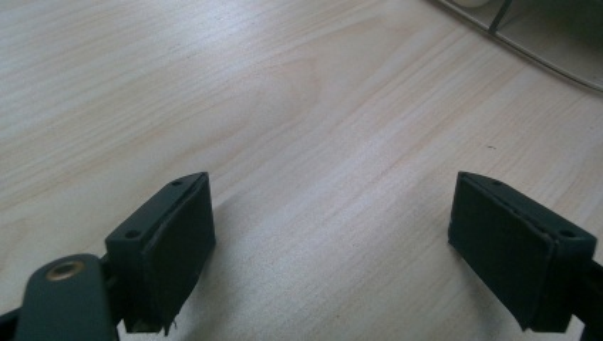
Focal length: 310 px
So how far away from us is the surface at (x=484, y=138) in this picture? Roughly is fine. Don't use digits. twelve centimetres
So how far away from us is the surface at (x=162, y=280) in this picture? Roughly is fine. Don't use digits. six centimetres
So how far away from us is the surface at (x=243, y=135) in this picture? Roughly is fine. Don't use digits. twelve centimetres
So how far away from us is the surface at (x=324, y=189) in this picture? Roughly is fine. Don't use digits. eleven centimetres
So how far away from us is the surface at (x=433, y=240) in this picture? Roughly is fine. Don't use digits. ten centimetres
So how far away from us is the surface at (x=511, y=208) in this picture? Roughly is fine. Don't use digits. seven centimetres
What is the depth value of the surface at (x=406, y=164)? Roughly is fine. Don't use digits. twelve centimetres
